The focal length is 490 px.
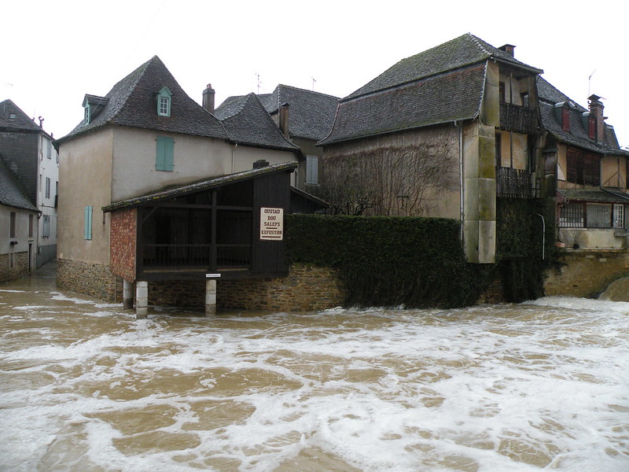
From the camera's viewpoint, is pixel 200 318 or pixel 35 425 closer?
pixel 35 425

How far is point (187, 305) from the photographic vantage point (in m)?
15.9

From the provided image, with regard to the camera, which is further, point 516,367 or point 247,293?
point 247,293

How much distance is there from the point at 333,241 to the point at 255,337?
16.0 ft

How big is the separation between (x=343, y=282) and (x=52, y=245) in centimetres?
2273

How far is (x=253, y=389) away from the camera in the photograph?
8367 mm

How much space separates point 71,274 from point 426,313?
44.4 feet

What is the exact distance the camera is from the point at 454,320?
14961 mm

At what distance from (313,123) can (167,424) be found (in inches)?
774

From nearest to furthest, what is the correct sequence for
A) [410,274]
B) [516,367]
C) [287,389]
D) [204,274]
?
[287,389], [516,367], [204,274], [410,274]

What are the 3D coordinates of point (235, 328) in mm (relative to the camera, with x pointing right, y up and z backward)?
(-2106, -2462, -13000)

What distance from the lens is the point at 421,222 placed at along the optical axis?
1655 cm

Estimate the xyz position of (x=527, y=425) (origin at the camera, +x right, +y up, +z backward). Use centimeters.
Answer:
(308, -274, -707)

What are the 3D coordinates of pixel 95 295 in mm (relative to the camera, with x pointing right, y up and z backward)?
(-7709, -2090, -17172)

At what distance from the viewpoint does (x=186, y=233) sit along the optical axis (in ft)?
57.1

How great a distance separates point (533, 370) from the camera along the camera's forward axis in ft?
31.8

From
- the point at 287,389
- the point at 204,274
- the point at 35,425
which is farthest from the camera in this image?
the point at 204,274

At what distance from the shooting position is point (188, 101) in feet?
60.9

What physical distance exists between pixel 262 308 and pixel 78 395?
776 centimetres

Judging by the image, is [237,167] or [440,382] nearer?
[440,382]

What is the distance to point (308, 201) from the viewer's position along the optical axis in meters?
18.9

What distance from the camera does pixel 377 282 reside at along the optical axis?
637 inches

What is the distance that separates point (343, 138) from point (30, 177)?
16334 millimetres
